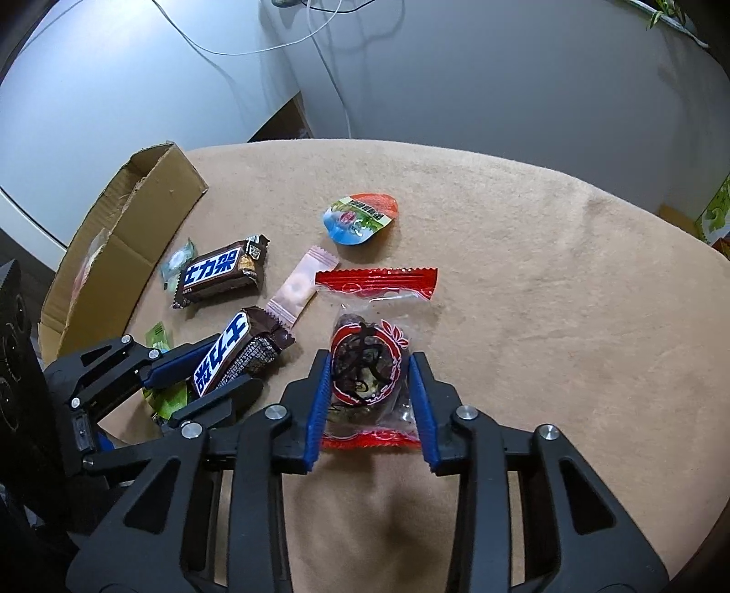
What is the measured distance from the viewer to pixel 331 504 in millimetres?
107

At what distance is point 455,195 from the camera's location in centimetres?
16.9

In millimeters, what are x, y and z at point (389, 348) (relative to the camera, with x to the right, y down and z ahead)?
(9, 24, 110)

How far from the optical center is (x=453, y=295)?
0.142 meters

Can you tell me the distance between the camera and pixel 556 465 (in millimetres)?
49

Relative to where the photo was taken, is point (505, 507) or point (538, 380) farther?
point (538, 380)

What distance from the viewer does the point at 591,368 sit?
4.19 inches

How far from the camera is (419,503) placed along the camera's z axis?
0.101 metres

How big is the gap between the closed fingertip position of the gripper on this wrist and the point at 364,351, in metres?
0.023

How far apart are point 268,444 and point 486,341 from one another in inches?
4.25

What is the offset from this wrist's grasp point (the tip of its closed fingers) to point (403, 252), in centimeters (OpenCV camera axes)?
(2.0, -5.7, 3.0)

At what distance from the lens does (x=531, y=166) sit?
168 millimetres

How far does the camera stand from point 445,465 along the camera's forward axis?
6.3 cm

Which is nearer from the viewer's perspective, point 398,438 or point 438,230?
point 398,438

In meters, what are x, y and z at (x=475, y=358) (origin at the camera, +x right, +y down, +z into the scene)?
(0.053, 0.034, 0.126)

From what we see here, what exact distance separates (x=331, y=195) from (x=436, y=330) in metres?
0.120

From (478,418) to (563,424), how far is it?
73mm

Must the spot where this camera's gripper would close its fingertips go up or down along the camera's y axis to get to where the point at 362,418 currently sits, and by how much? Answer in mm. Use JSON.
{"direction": "down", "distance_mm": 18}

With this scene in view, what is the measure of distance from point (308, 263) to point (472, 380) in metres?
0.112

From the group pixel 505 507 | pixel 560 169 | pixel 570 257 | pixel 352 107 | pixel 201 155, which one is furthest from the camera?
pixel 352 107

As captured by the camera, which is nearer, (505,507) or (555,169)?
(505,507)

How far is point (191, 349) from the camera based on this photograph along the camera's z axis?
13.7cm

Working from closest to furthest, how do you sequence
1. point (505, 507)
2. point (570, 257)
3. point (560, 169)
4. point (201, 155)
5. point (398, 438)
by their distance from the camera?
point (505, 507) → point (398, 438) → point (570, 257) → point (201, 155) → point (560, 169)

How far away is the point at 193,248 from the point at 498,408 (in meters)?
0.239

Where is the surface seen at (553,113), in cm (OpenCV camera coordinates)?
(37.1, -34.7, 38.2)

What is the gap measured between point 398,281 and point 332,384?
2.09 inches

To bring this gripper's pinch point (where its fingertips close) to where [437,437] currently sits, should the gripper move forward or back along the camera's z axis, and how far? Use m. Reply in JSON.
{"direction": "back", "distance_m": 0.059}
